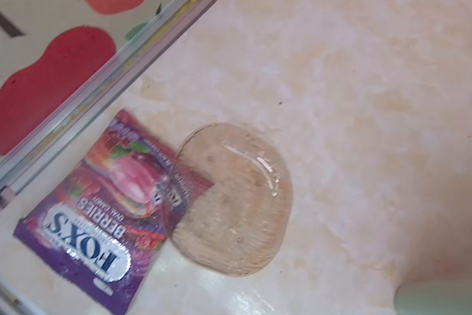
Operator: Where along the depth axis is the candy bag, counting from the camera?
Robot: 331 millimetres
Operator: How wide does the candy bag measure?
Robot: 115 millimetres
